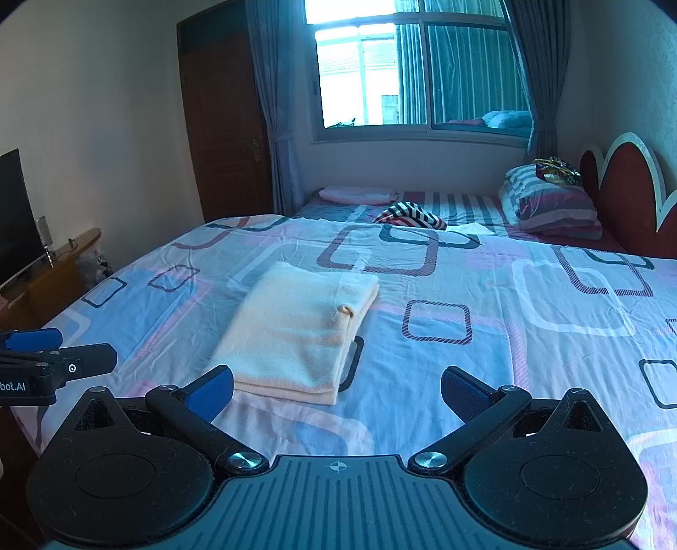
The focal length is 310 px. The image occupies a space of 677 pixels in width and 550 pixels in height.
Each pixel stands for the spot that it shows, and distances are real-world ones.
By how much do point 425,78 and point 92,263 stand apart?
2578 millimetres

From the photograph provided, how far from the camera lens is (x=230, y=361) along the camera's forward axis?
1.221 ft

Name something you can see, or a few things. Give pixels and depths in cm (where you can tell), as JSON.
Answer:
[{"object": "TV", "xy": [15, 220]}, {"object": "striped garment", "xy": [411, 214], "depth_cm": 120.9}, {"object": "pink cloth", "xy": [356, 195], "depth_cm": 197.6}]

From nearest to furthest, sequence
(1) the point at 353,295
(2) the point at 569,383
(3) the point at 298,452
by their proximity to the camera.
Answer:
(3) the point at 298,452 → (2) the point at 569,383 → (1) the point at 353,295

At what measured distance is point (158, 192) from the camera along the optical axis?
227.9cm

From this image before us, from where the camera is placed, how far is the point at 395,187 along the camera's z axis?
84.29 inches

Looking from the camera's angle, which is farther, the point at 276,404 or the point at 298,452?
the point at 276,404

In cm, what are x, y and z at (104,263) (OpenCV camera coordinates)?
(-166.3, -21.0, 178.8)

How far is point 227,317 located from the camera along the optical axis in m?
0.496

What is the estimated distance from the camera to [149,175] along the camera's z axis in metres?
2.145

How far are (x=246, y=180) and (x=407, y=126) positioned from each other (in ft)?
4.397

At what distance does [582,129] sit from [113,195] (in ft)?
11.243

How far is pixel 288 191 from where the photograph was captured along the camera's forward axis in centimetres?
223.8

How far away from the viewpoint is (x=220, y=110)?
2.140 metres

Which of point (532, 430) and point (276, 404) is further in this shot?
point (276, 404)

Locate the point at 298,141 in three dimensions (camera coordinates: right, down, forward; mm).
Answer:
(-305, -1136, 2163)

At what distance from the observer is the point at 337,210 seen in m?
1.840

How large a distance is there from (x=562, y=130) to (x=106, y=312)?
2.486 metres
